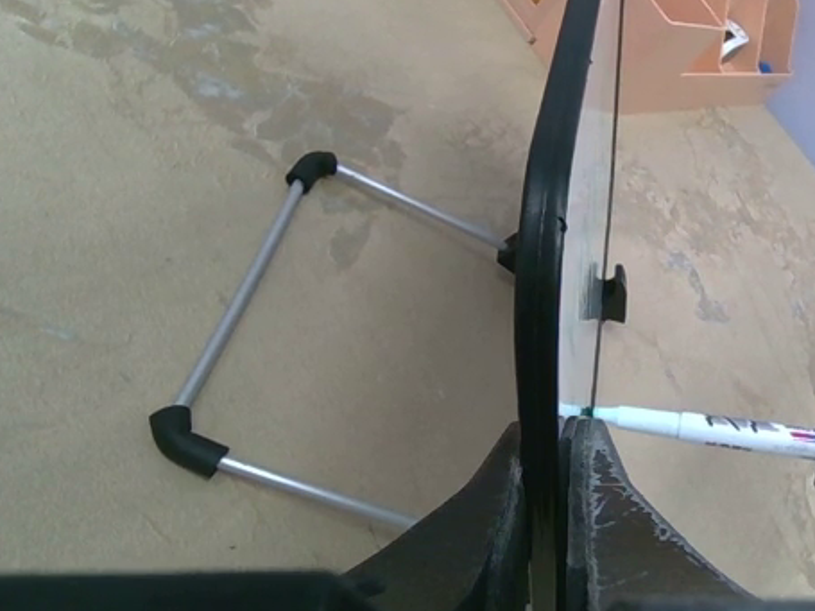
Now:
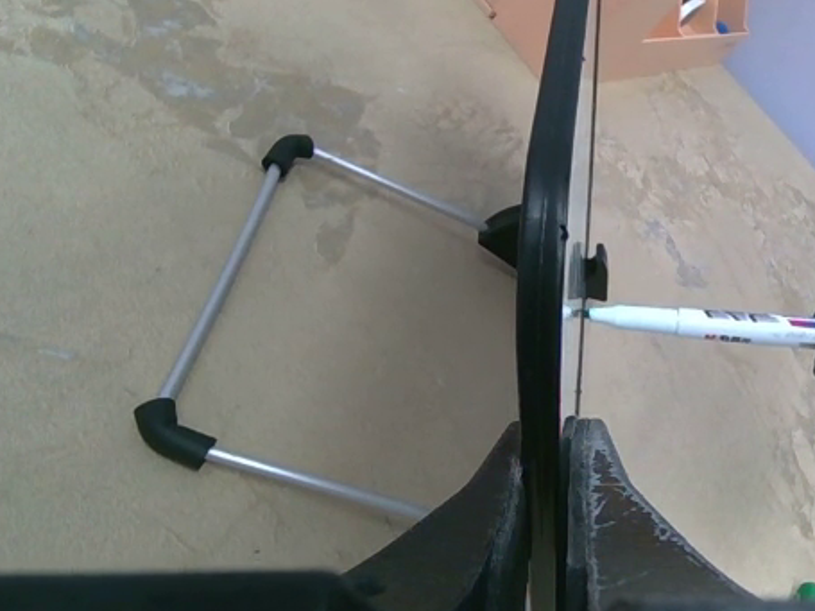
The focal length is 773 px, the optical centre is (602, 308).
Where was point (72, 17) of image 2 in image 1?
[116, 14]
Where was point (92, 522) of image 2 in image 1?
[69, 502]
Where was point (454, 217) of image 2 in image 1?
[473, 235]
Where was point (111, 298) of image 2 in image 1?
[118, 284]
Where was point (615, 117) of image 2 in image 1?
[648, 147]
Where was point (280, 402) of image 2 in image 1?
[274, 400]
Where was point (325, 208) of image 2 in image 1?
[342, 214]
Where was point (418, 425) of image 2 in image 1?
[413, 435]
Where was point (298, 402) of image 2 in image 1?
[293, 401]
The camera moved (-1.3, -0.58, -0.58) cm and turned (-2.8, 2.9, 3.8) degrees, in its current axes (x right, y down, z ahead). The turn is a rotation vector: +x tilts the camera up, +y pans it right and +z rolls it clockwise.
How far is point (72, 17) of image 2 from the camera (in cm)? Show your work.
Match in image 1: (116, 14)
Lens distortion: too large to triangulate
Depth ≈ 30.4 cm
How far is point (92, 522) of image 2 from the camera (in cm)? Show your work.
Match in image 1: (69, 502)
Lens distortion: small
Without the rotation = (69, 502) rotated by (2.8, -2.9, -3.8) degrees = (30, 506)
Parallax in x = 30 − 92 = -62 px
Pixels from centre = 30 − 602 = -572 px
Depth = (focal length × move right − pixels from centre × move ahead) / parallax = (773 × (-1.3) − (-572) × (-0.58)) / (-62) = (-1004.9 − 331.76) / (-62) = -1336.66 / (-62) = 21.6 cm
